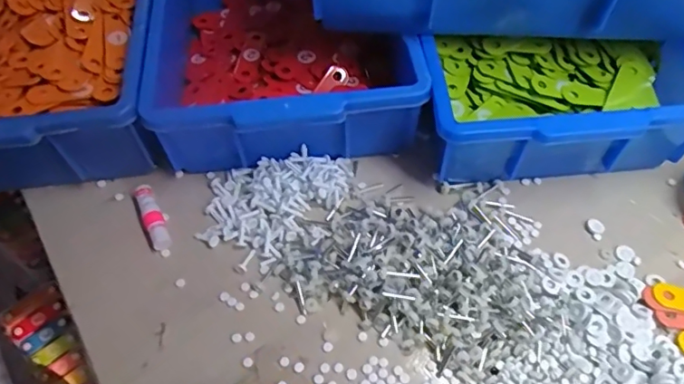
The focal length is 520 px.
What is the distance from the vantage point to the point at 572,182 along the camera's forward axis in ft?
1.630

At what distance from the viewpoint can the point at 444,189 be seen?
489 millimetres

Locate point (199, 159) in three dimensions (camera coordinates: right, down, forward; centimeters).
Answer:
(-13.3, -3.0, 48.7)

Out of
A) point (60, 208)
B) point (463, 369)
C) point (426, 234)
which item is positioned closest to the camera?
point (463, 369)

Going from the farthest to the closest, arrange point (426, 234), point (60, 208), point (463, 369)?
1. point (60, 208)
2. point (426, 234)
3. point (463, 369)

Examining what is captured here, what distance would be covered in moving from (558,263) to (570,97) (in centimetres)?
16.0

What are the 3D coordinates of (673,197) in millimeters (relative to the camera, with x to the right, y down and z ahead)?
(311, 6, 481)

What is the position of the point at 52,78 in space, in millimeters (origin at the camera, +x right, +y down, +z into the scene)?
(-259, -102, 468)

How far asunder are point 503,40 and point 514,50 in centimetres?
1.5

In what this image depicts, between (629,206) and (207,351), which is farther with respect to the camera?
(629,206)

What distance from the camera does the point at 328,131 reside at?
461mm

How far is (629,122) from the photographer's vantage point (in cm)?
41.5

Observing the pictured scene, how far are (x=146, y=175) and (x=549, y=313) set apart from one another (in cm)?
38.4

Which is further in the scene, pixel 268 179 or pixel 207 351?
pixel 268 179

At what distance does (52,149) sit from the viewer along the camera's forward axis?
444 millimetres

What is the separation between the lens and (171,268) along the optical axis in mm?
455

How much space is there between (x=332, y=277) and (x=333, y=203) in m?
0.076

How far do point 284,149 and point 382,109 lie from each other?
10.6 centimetres

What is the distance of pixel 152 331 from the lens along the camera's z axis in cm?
42.3

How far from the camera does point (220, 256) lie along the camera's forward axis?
0.457 meters

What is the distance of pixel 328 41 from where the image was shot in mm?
553

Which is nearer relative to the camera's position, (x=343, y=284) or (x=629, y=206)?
(x=343, y=284)

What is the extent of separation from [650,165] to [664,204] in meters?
0.040
